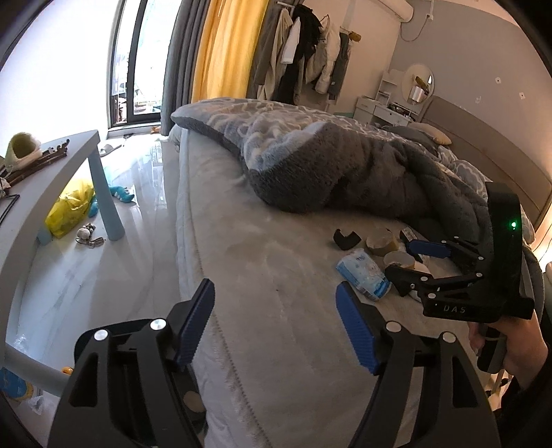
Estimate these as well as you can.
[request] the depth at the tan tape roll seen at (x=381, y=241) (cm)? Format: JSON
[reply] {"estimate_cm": 29.6}
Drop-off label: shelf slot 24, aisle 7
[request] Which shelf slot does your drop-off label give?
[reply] Slot 24
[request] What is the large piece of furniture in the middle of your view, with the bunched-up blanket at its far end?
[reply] It is a bed with a grey cover.
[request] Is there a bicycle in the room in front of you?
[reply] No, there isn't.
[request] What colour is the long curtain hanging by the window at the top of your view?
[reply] The curtain is yellow.
